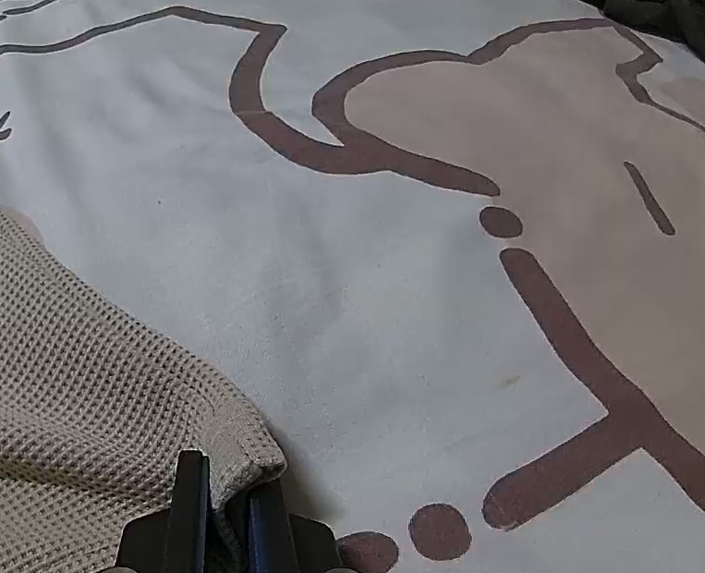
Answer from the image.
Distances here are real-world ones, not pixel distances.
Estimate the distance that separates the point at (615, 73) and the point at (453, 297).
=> Approx. 18.2 centimetres
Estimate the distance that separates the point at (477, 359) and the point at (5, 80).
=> Approx. 23.8 centimetres
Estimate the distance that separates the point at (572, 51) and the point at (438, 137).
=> Approx. 12.7 centimetres
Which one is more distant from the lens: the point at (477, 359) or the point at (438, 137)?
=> The point at (438, 137)
